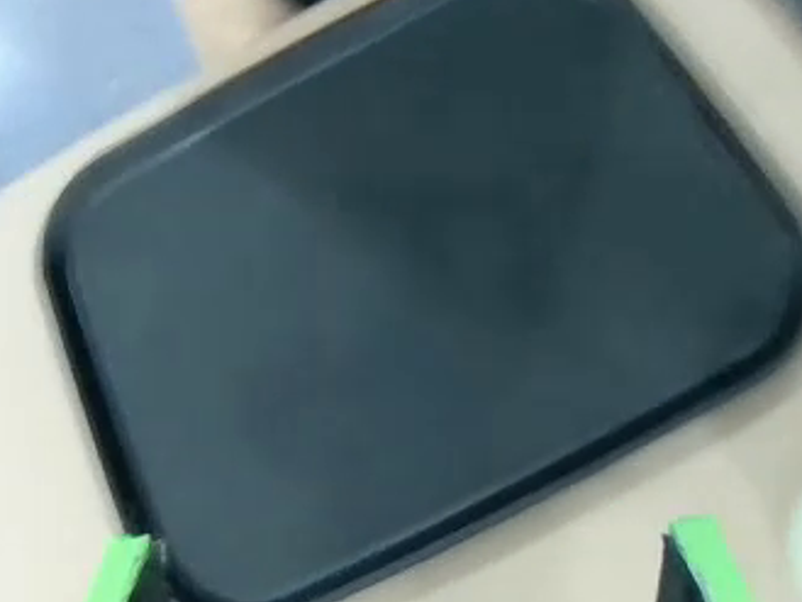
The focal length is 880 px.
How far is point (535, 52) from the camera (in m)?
0.440
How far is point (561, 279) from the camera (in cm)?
39.8
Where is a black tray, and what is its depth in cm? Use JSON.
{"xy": [454, 247], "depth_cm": 41.3}
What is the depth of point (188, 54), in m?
1.629
